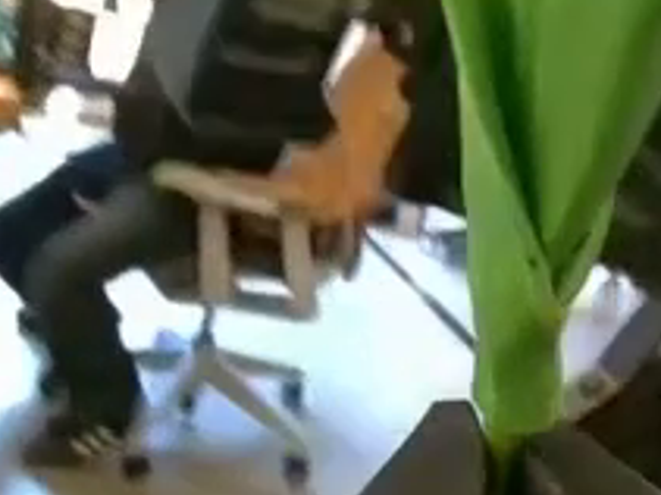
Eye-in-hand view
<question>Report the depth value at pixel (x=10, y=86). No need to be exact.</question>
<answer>155 cm.</answer>
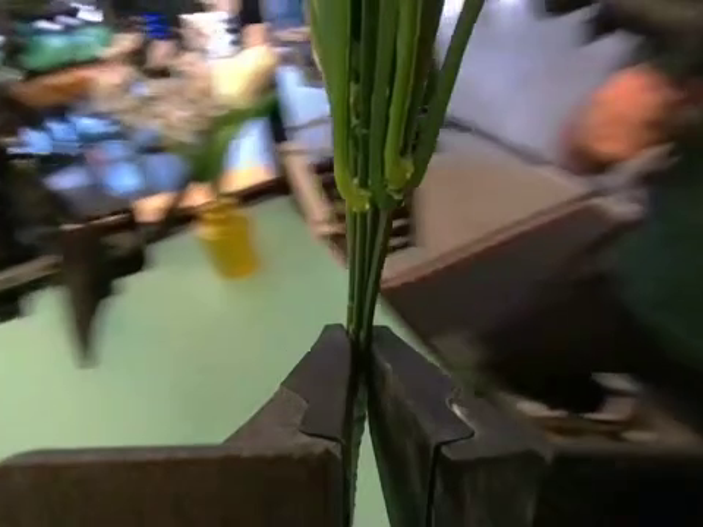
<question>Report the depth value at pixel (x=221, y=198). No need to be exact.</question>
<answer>60 cm.</answer>
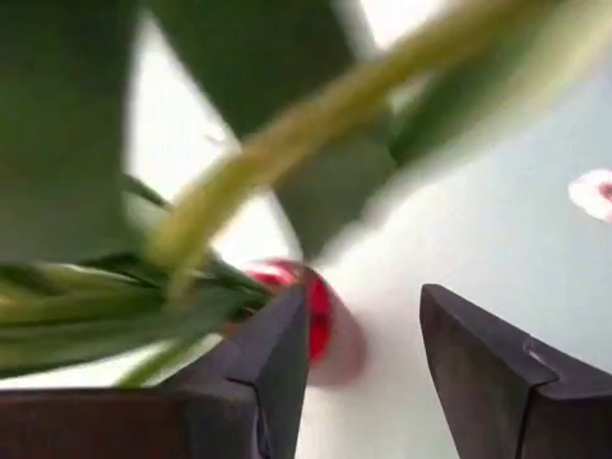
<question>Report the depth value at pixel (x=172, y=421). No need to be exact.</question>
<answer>4 cm.</answer>
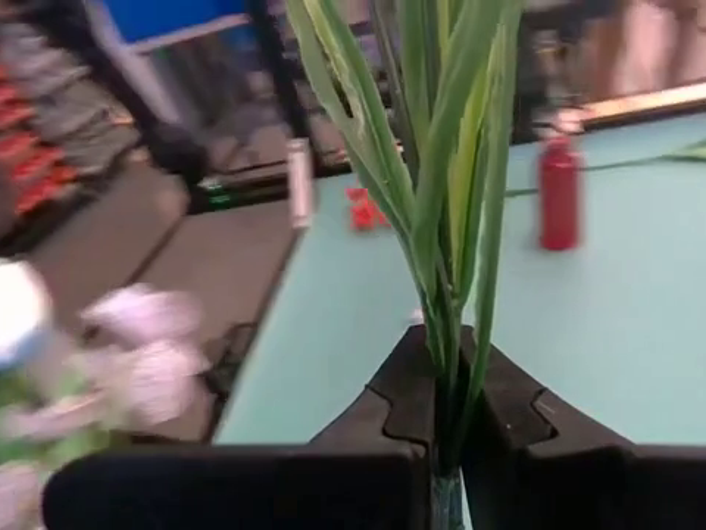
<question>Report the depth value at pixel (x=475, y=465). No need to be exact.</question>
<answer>8 cm.</answer>
